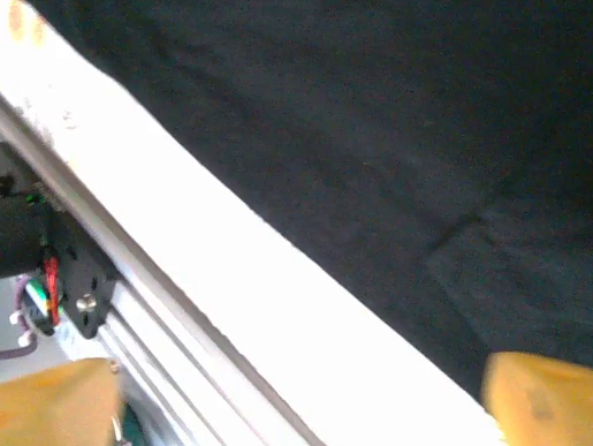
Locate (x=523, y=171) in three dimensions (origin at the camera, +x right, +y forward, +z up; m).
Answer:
(0.075, 0.147, 0.017)

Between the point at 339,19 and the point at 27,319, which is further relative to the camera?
the point at 27,319

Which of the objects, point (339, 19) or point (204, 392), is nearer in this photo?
point (339, 19)

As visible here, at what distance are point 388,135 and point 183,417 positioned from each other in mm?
221

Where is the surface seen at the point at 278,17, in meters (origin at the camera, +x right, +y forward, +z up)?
(-0.008, 0.198, 0.092)

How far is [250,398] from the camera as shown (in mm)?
243

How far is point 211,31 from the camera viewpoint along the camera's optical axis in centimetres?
22.4

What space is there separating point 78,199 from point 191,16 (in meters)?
0.17

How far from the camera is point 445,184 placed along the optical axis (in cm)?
16.3

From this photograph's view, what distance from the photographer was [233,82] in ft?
0.72

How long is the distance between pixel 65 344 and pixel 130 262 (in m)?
0.13

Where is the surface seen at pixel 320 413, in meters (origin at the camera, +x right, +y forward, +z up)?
(0.012, 0.219, -0.091)

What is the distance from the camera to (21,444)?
64 mm

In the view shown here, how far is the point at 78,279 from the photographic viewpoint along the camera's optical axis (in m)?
0.33

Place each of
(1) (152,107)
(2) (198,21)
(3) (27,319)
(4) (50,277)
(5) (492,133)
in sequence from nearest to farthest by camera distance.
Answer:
(5) (492,133) → (2) (198,21) → (1) (152,107) → (4) (50,277) → (3) (27,319)

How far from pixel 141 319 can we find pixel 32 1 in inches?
9.80

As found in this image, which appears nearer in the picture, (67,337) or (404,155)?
(404,155)

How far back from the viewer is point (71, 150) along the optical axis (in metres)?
0.33

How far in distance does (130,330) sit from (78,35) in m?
0.20

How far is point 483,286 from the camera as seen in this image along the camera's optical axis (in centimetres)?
16.0

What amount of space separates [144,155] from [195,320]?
10.5 cm

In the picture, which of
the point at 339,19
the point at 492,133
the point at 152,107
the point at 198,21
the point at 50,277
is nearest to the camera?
the point at 492,133

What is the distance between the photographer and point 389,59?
0.17m
